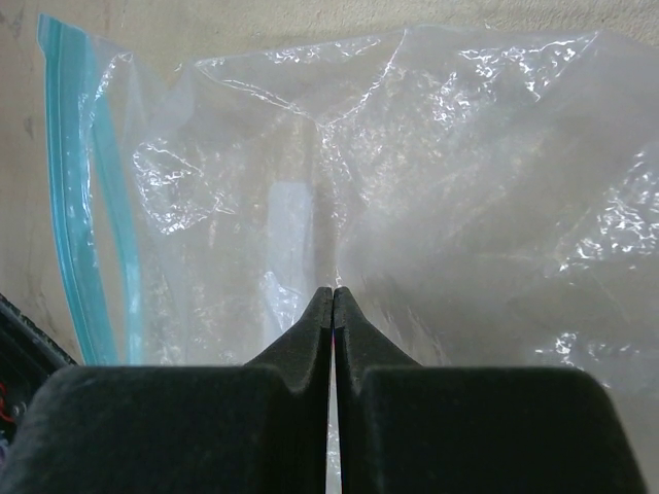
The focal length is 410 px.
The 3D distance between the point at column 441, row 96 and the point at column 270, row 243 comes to 0.092 metres.
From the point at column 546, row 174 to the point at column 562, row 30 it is 0.041 metres.
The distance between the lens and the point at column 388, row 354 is 0.085 metres.
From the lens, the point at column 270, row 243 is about 0.179 metres away.
